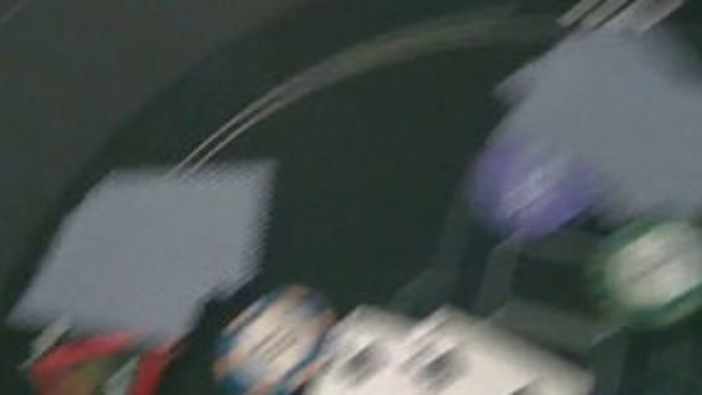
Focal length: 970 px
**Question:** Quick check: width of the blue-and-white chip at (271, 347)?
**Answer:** 5.3 cm

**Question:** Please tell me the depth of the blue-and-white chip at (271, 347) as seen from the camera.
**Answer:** 38.3 cm

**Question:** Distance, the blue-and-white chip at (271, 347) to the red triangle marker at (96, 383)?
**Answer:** 7.4 cm

